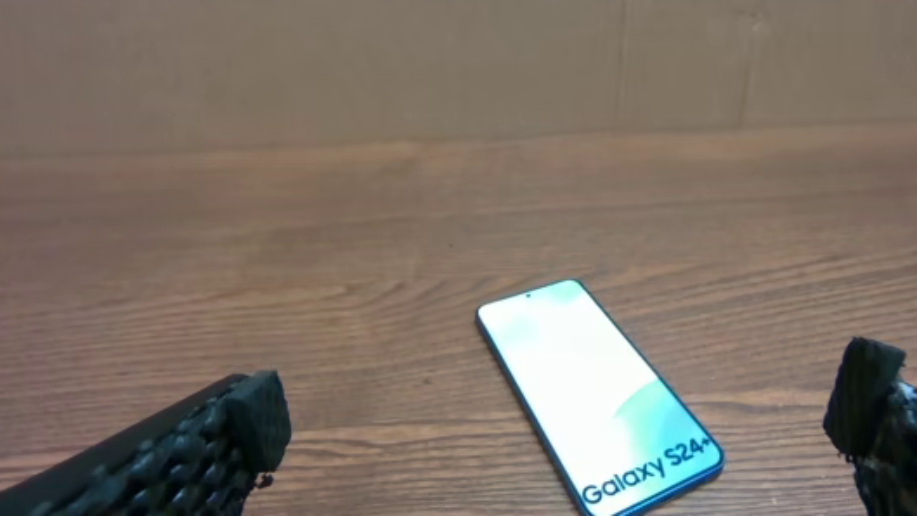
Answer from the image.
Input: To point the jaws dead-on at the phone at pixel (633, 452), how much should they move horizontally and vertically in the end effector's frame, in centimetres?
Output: In the end effector's frame, pointing the fingers straight at the phone at pixel (633, 452) calls for a shift of 4.5 centimetres right and 15.1 centimetres down.
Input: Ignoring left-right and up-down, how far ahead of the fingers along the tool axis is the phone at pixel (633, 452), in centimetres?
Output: 11.8 centimetres along the approach axis.
